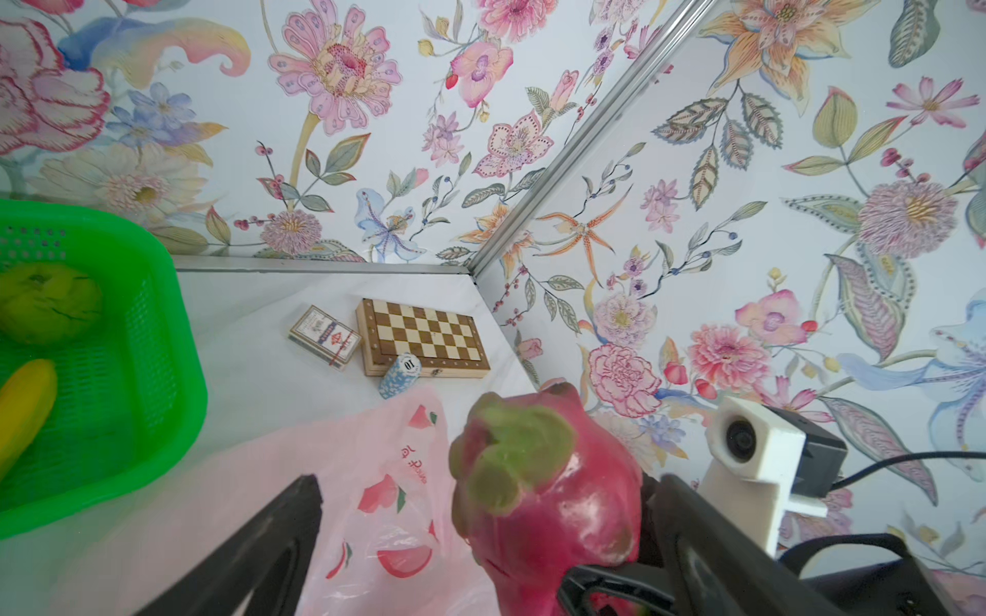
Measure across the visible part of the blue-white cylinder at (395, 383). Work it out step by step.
Actual size ≈ 7.7 cm
Endpoints: (384, 398), (416, 356)
Apparent size = sqrt((416 - 384)^2 + (398 - 356)^2) = 53 px
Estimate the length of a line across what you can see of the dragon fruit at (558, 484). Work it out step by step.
Actual size ≈ 7.6 cm
Endpoints: (462, 536), (624, 449)
Apparent size = sqrt((624 - 462)^2 + (536 - 449)^2) = 184 px
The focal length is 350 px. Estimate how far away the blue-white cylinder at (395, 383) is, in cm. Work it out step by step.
Depth = focal length * actual size / apparent size = 350 * 7.7 / 53 = 50.8 cm
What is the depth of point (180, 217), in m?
0.45
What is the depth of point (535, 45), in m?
0.53
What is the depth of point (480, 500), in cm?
13.1
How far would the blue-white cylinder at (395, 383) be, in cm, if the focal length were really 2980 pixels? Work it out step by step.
Depth = focal length * actual size / apparent size = 2980 * 7.7 / 53 = 432.9 cm
